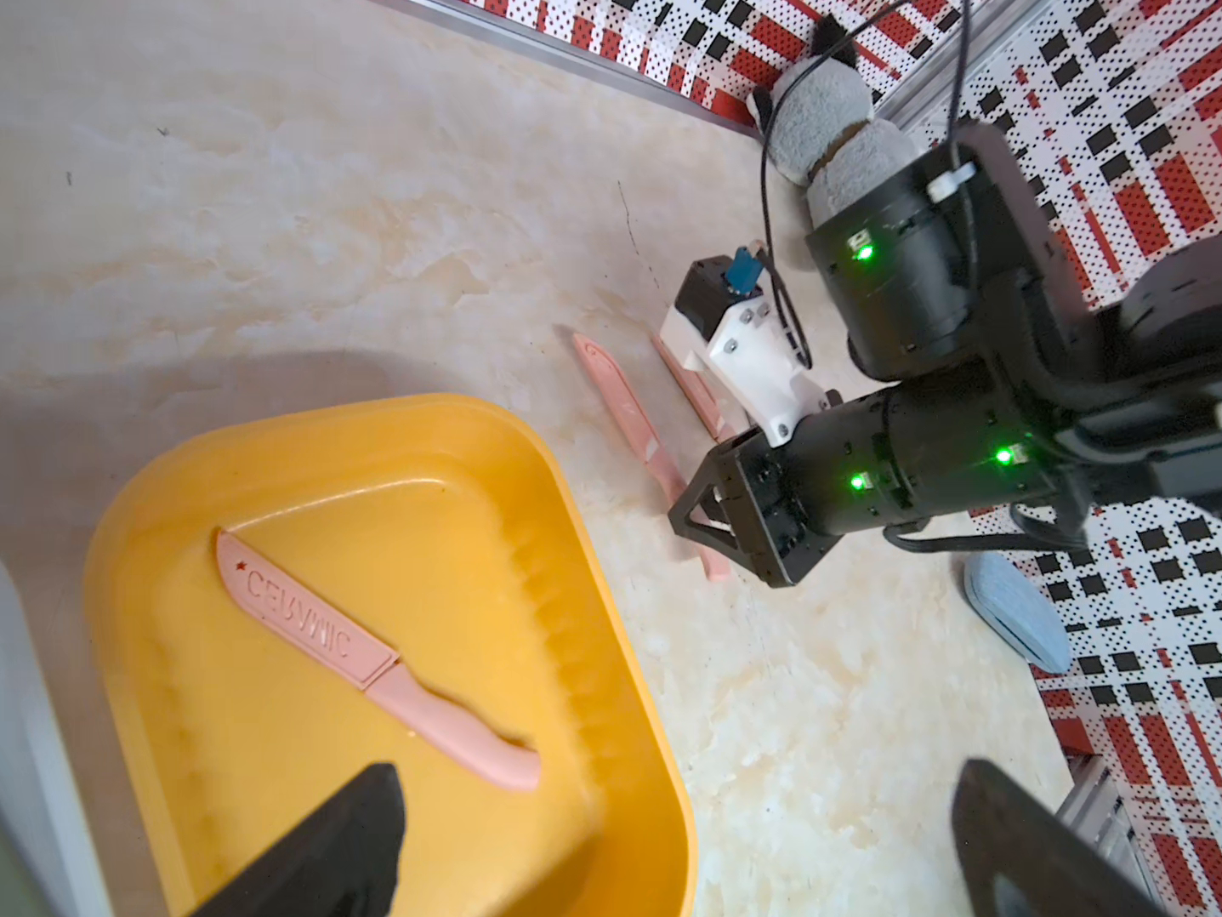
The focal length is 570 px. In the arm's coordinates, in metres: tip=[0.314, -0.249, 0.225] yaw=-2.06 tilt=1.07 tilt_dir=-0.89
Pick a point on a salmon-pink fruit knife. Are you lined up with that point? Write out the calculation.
Salmon-pink fruit knife: pixel (266, 591)
Going straight down, the gripper lands at: (391, 785)
Offset right in the image ≈ -0.064 m
Offset up in the image ≈ 0.068 m
Image right, in the arm's axes = (cos(yaw), sin(yaw)) = (cos(-2.06), sin(-2.06)) = (-0.470, -0.883)
Image up, in the arm's axes = (-sin(yaw), cos(yaw)) = (0.883, -0.470)
Move = offset right × image right + offset up × image up = -0.064 × (-0.470, -0.883) + 0.068 × (0.883, -0.470) = (0.090, 0.025) m
Target = tip + move = (0.314, -0.249) + (0.090, 0.025) = (0.404, -0.224) m
Length of the move = √(0.090² + 0.025²) = 0.093 m
Lined up (within 0.02 m)? 0.093 ≥ 0.02, so no
